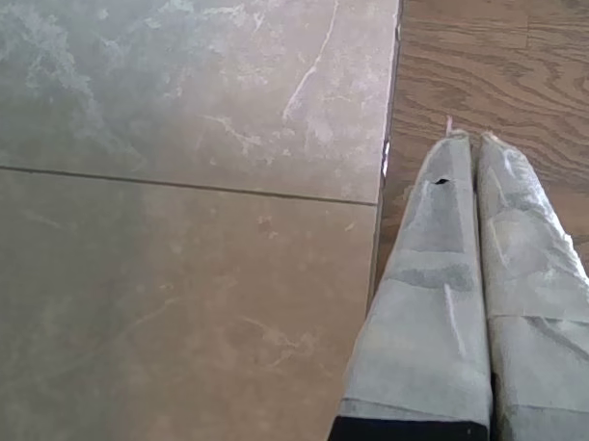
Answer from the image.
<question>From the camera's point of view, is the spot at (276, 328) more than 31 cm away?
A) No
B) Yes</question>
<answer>B</answer>
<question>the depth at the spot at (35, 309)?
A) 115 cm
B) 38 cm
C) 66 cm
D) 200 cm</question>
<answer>C</answer>
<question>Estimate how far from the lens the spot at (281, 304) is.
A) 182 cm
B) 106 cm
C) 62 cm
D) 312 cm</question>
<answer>C</answer>
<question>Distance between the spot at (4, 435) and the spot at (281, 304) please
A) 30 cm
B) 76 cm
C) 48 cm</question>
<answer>A</answer>
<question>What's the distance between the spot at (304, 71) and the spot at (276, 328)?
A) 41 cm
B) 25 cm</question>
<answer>B</answer>
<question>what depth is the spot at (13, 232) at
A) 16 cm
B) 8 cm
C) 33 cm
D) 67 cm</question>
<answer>D</answer>
